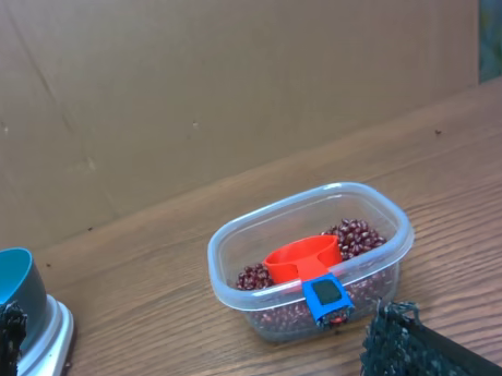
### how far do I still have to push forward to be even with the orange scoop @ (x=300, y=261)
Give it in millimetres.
153mm

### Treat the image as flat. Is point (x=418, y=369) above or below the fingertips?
below

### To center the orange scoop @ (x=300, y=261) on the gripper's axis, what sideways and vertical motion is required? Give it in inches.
right 3.0in, down 3.4in

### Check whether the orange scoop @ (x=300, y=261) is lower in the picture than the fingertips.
no

